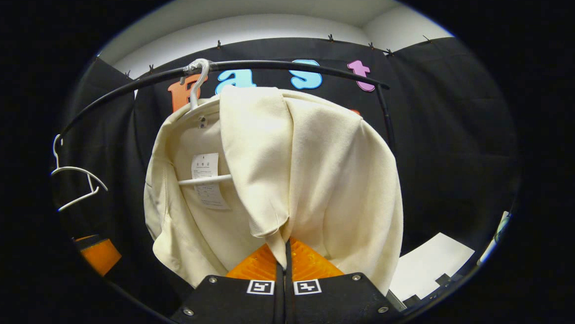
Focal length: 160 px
Seen from the camera, the point at (264, 105) lies at a depth of 14.1 cm.
In camera coordinates, the point at (249, 201) has a depth of 10.8 cm.
The point at (322, 146) has a depth from the camera of 13.2 cm.
